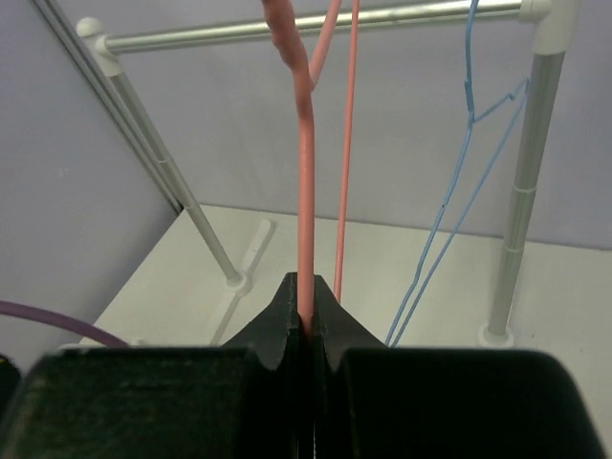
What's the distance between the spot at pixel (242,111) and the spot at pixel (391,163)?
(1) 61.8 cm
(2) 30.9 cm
2
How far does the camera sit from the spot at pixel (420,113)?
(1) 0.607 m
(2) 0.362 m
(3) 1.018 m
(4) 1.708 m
1
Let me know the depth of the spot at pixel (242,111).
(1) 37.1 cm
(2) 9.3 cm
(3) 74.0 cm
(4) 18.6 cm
3
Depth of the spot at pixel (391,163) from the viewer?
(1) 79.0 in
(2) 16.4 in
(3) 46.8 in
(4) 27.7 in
4
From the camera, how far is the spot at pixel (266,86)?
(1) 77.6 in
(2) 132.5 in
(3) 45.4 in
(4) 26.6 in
4
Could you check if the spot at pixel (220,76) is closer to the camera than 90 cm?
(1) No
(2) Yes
2
